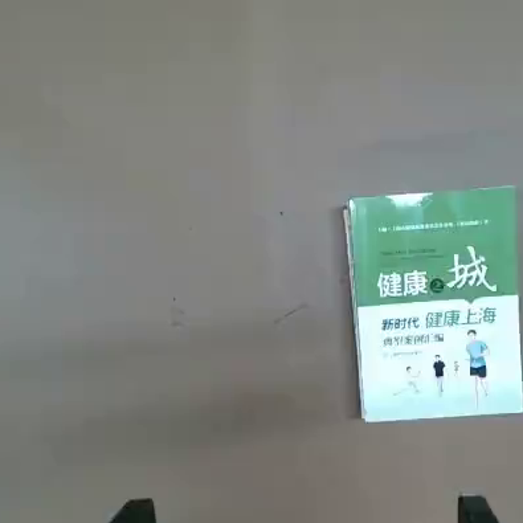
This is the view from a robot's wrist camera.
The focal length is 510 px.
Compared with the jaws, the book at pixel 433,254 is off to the right.
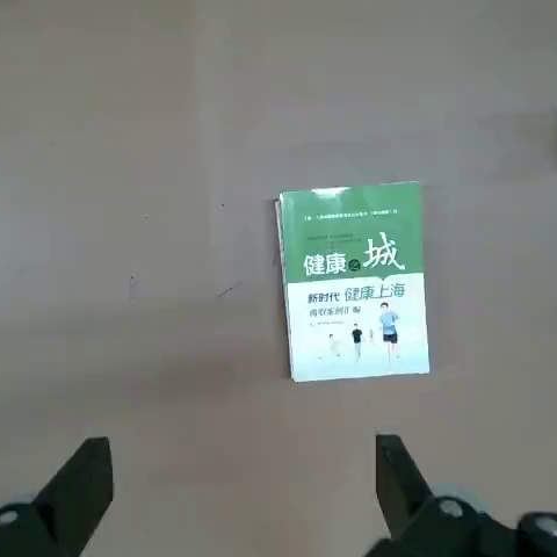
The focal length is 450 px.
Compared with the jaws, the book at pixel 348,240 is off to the right.
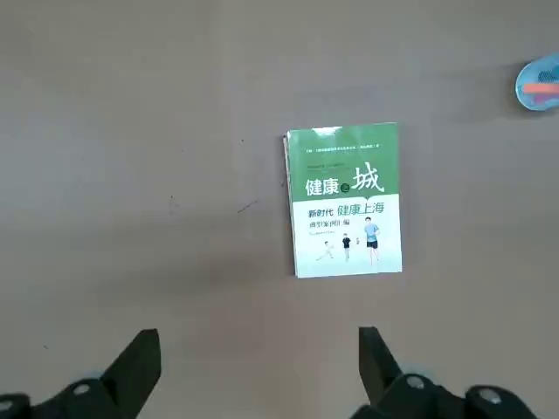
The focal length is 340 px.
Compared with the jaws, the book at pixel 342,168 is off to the right.
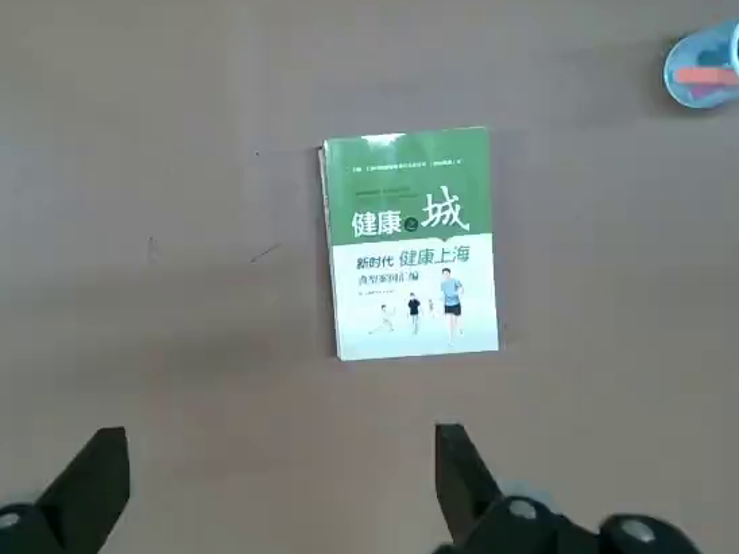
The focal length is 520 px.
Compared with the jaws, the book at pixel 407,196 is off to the right.
